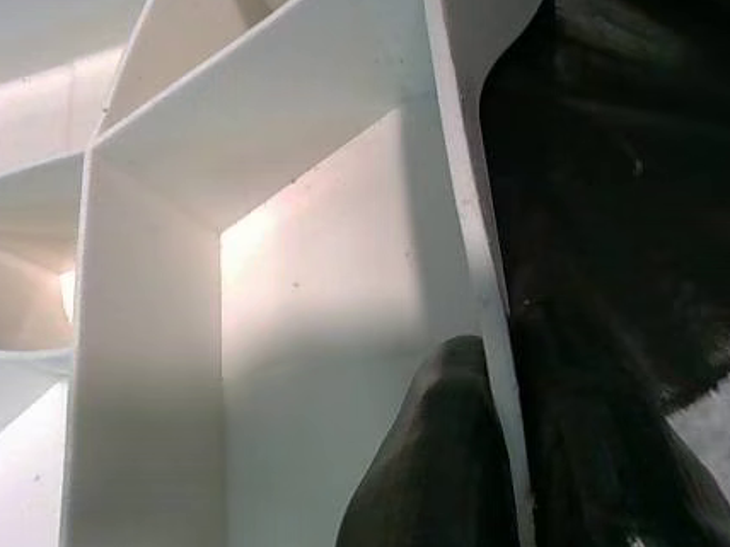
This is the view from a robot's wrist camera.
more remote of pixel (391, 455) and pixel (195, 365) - pixel (195, 365)
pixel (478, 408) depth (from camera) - 7 centimeters
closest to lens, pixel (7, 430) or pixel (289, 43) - pixel (289, 43)
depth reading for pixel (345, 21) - 12 centimeters
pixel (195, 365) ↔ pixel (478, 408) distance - 8 centimeters
